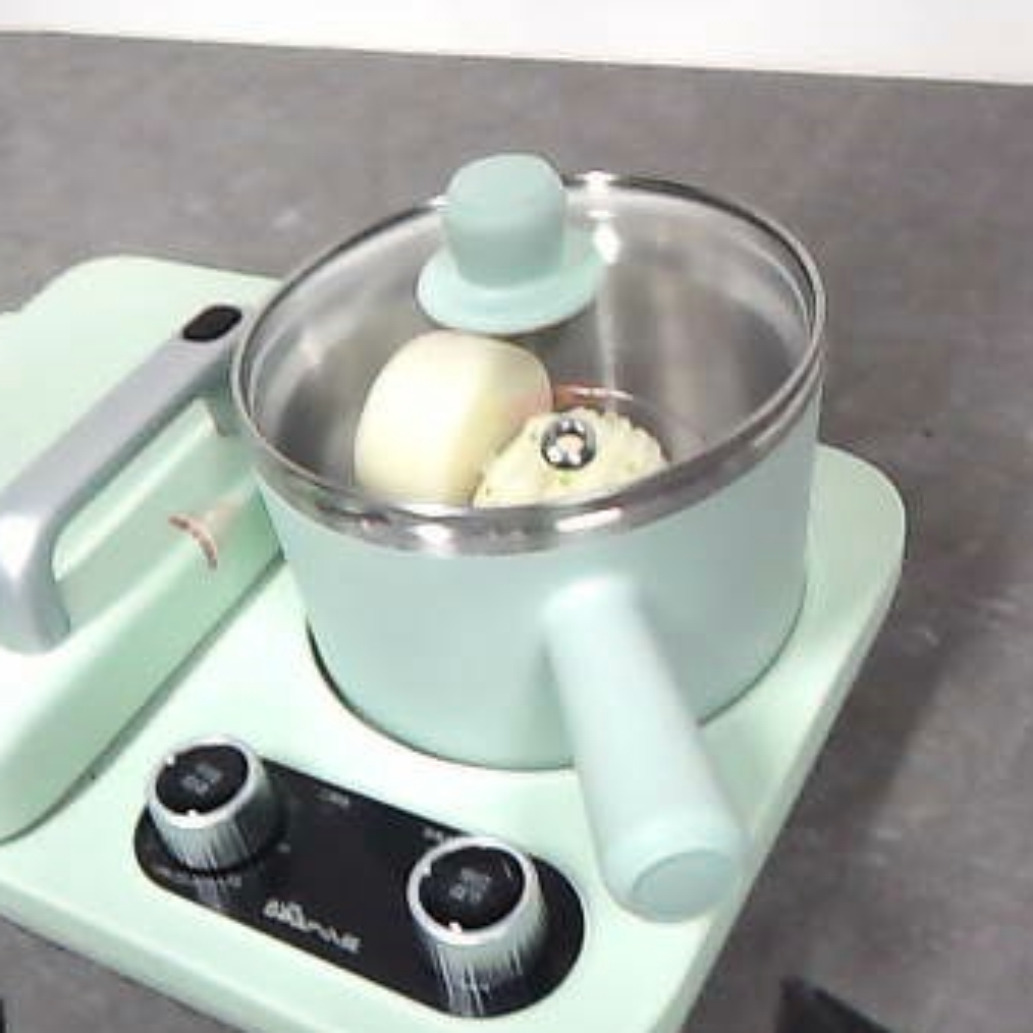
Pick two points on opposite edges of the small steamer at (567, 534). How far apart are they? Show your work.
Actual size ≈ 15.2 cm
Edges: (261, 481), (803, 575)
Size in pixels = √((803 − 261)² + (575 − 481)²) = 550 px
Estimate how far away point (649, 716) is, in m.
0.303
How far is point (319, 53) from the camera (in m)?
0.891
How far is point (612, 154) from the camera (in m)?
0.728
